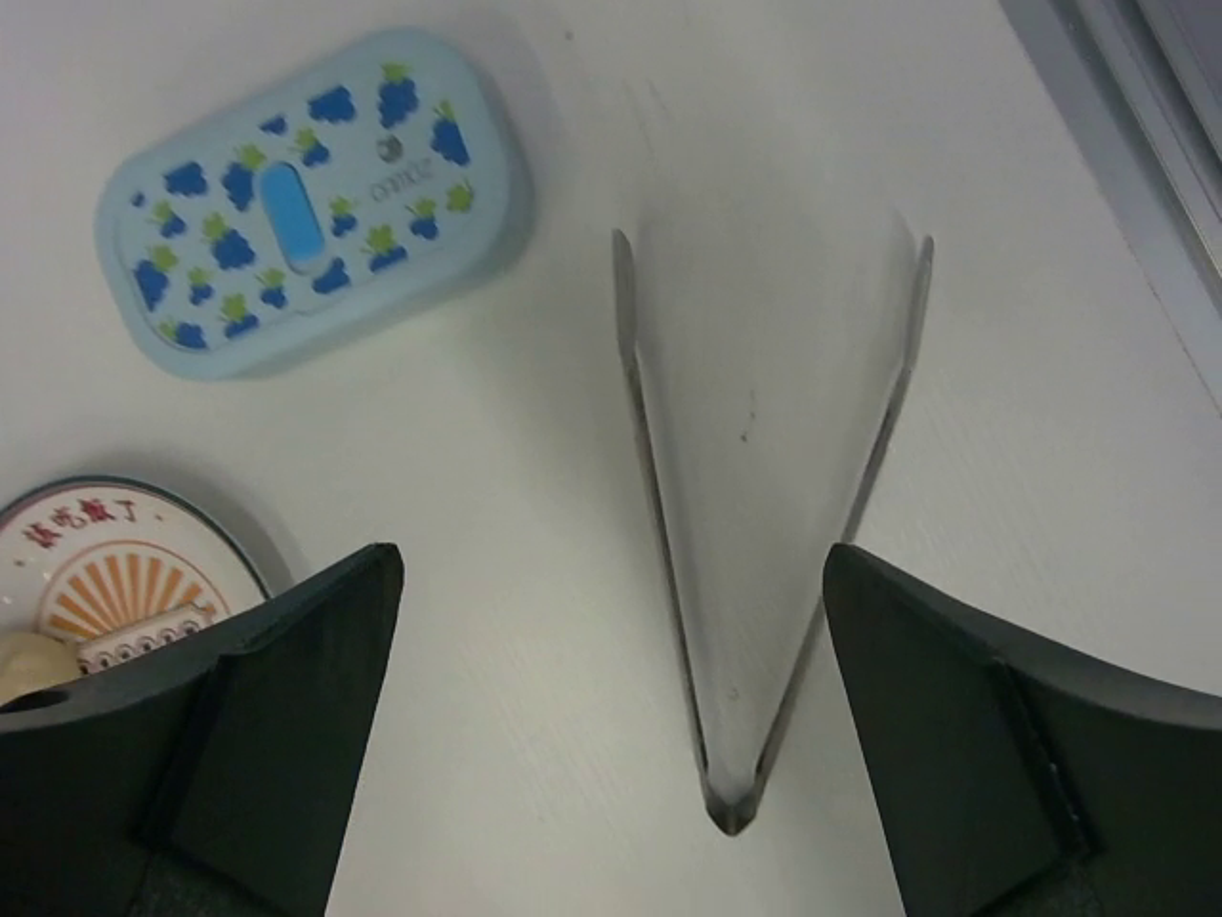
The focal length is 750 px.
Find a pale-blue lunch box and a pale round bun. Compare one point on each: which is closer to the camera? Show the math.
Pale-blue lunch box: pixel (358, 191), depth ≈ 30.3 cm
Pale round bun: pixel (35, 663), depth ≈ 37.6 cm
Depths: 30.3 < 37.6
Closer: pale-blue lunch box
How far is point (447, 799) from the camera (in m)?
0.38
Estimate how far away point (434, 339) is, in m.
0.36
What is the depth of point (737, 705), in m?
0.35
